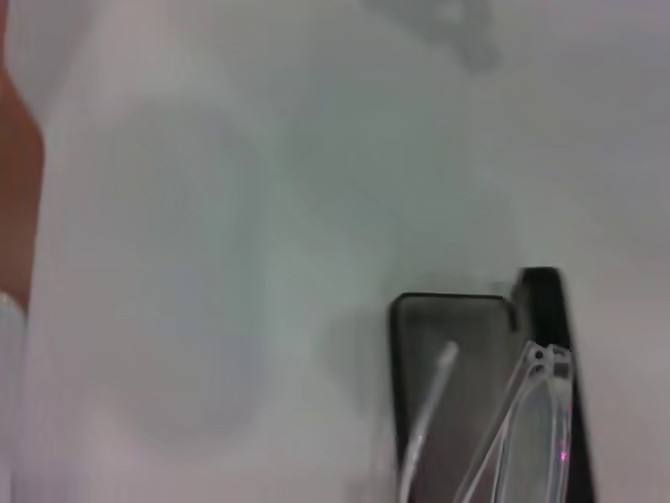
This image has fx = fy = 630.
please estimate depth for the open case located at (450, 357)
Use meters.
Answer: 0.310
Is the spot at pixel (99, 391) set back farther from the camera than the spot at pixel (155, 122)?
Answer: No
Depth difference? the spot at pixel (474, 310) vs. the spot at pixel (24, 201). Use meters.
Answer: 0.042
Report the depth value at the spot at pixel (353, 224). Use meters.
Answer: 0.325
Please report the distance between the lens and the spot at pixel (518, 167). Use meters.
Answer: 0.368
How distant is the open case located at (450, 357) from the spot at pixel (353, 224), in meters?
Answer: 0.082
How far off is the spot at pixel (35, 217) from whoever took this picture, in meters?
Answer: 0.279
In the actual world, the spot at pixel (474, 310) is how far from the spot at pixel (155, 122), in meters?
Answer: 0.183
